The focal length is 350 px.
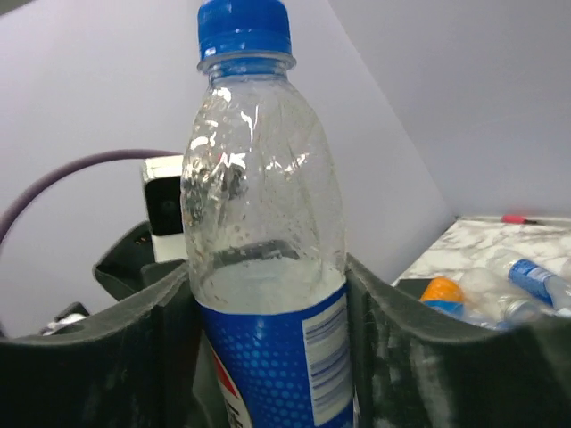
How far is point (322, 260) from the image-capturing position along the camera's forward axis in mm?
104

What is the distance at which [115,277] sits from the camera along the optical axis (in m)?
0.25

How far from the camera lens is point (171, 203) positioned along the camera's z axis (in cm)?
20.1

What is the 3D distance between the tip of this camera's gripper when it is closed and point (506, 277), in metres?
0.61

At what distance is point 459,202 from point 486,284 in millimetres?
366

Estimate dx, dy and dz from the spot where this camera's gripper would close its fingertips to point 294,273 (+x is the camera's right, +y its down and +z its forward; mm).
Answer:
(8, -3, -48)

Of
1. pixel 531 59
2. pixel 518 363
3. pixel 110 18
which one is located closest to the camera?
pixel 518 363

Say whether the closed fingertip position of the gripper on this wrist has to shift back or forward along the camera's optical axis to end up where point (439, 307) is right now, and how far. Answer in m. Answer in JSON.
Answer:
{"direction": "forward", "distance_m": 0.450}

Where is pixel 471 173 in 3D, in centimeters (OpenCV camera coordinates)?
(44.6, -10.5, 84.6)

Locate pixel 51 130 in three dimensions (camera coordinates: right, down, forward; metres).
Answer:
(-0.441, -0.160, 0.643)

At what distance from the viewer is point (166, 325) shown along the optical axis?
0.08m

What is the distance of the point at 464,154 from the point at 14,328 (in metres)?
1.00

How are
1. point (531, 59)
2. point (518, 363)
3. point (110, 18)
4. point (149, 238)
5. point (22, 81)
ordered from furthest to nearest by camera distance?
point (110, 18)
point (22, 81)
point (531, 59)
point (149, 238)
point (518, 363)

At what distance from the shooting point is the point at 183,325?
90 millimetres

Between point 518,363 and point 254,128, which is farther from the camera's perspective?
point 254,128

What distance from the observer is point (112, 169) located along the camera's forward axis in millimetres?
679

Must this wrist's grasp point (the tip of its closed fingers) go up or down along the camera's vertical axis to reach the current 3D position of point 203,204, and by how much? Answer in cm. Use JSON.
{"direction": "up", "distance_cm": 2.3}

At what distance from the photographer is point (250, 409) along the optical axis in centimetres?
10.6

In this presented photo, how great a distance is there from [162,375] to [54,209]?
0.70 meters

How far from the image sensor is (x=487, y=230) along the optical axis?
824mm

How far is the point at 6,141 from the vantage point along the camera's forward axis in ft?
2.04

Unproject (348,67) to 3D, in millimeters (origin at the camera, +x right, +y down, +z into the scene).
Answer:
(149, -372, 866)

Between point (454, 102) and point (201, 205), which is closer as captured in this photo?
point (201, 205)

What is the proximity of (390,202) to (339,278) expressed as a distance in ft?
2.79

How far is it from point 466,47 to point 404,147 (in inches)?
12.09

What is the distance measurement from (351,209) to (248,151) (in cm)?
80.0

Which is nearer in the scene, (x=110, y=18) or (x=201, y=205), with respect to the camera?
(x=201, y=205)
